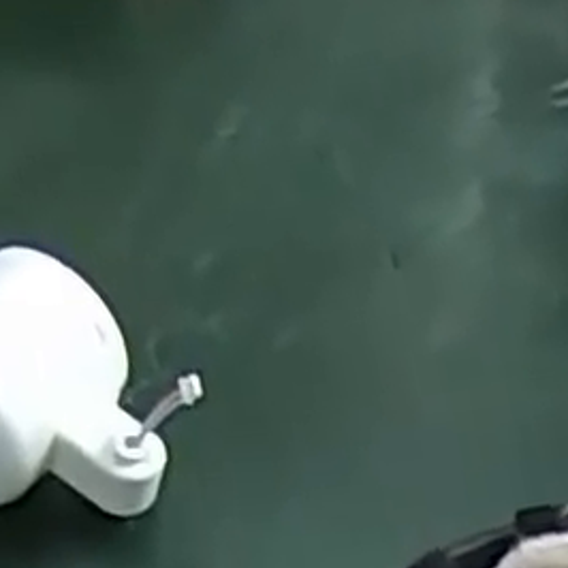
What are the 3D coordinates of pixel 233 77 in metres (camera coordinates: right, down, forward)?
(-0.020, -0.081, 0.594)

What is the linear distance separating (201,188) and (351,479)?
0.145 m

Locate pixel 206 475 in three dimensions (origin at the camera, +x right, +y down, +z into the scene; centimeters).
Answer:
(-2.2, 5.4, 42.8)

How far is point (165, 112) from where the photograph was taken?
58.2cm

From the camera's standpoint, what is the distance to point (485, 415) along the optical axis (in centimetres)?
45.7

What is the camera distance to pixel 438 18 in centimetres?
64.8

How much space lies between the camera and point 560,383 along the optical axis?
463 mm

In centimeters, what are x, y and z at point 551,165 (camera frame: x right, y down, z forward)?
(9.6, -4.3, 55.2)

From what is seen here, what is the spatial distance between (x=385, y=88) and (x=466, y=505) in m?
0.207

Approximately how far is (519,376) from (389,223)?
3.32 inches

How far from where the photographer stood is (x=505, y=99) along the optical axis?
58.8cm

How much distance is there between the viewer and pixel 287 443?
1.449 feet

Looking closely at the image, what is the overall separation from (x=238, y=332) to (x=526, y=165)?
0.140 metres

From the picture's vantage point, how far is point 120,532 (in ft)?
1.347

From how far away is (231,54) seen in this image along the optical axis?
605mm

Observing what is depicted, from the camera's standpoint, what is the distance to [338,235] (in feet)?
1.681
